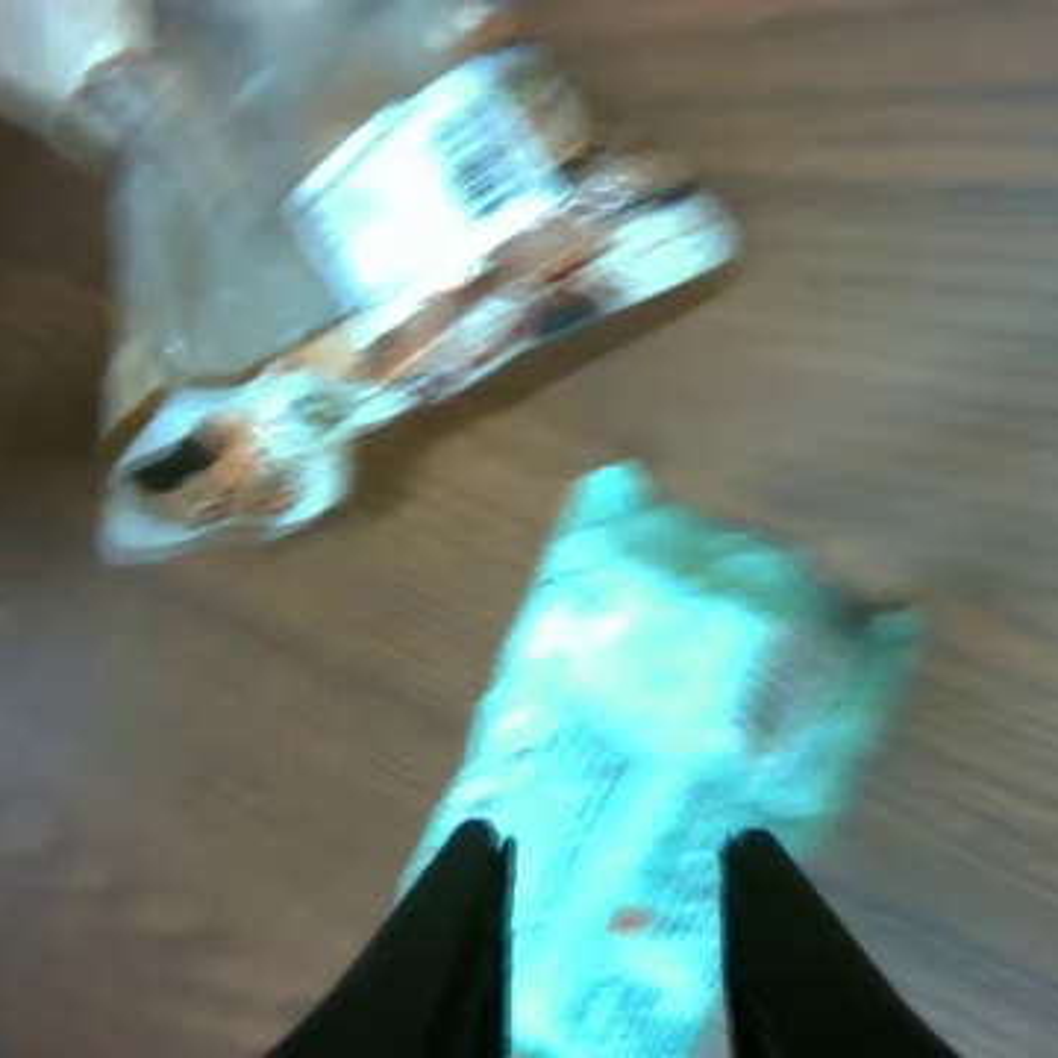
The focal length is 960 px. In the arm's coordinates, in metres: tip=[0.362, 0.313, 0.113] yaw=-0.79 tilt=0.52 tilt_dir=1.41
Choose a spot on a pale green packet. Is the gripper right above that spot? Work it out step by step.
Pale green packet: pixel (700, 677)
Going straight down, the gripper lands at: (807, 694)
Error right in the picture ~ -0.022 m
Error up in the picture ~ 0.002 m
Picture right, in the arm's axes = (cos(yaw), sin(yaw)) = (cos(-0.79), sin(-0.79)) = (0.704, -0.710)
Picture up, in the arm's axes = (-sin(yaw), cos(yaw)) = (0.710, 0.704)
Move = error right * picture right + error up * picture up = -0.022 * (0.704, -0.710) + 0.002 * (0.710, 0.704) = (-0.014, 0.017) m
Goal = tip + move = (0.362, 0.313) + (-0.014, 0.017) = (0.348, 0.330) m
Length of the move = sqrt((-0.014)**2 + 0.017**2) = 0.022 m
Lined up (within 0.02 m)? 0.022 >= 0.02, so no
